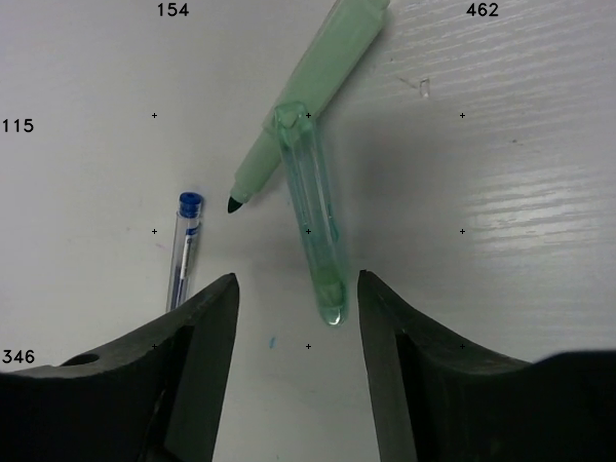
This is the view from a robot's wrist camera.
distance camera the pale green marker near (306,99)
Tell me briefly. 122 mm, roughly.
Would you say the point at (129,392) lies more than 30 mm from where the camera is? yes
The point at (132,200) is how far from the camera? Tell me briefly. Depth: 173 mm.
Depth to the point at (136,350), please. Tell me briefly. The camera is 80 mm from the point at (136,350).
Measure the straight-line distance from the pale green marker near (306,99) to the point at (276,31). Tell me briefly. They're about 29 mm apart.
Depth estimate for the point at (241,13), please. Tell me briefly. Its depth is about 132 mm.
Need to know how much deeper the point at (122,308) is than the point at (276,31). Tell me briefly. 70 mm, approximately.
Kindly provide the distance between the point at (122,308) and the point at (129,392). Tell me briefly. Looks like 156 mm.
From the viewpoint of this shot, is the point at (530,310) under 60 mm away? no
